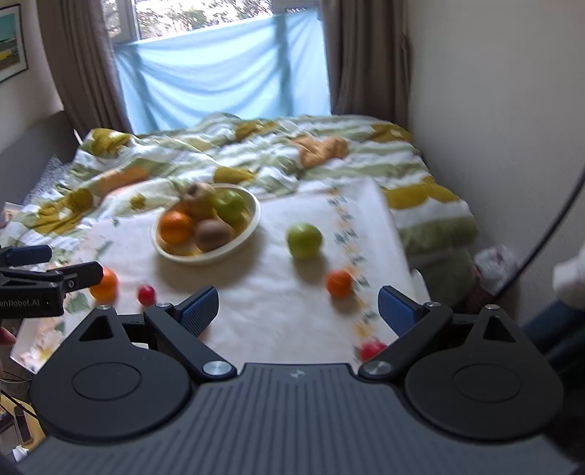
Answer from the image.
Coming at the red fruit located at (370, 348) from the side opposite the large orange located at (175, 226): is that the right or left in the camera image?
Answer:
Right.
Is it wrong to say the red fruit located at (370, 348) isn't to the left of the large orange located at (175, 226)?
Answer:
No.
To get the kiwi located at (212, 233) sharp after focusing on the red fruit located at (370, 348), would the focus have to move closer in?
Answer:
No.
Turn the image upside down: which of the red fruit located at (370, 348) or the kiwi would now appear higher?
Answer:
The red fruit.
